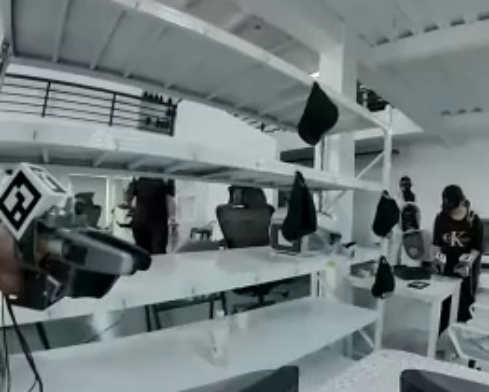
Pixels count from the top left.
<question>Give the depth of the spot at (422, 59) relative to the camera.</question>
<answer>approx. 2.78 metres</answer>
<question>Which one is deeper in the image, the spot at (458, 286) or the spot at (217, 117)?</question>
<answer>the spot at (217, 117)</answer>
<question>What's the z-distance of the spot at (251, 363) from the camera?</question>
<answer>approx. 1.11 metres</answer>
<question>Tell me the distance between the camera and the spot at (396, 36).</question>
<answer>approx. 2.61 metres</answer>
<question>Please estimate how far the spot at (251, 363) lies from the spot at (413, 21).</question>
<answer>approx. 3.15 metres</answer>
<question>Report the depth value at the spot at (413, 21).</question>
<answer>approx. 2.29 metres</answer>
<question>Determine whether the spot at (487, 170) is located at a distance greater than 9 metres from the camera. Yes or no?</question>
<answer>no</answer>
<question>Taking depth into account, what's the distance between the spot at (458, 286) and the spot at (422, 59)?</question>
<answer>approx. 2.64 metres</answer>
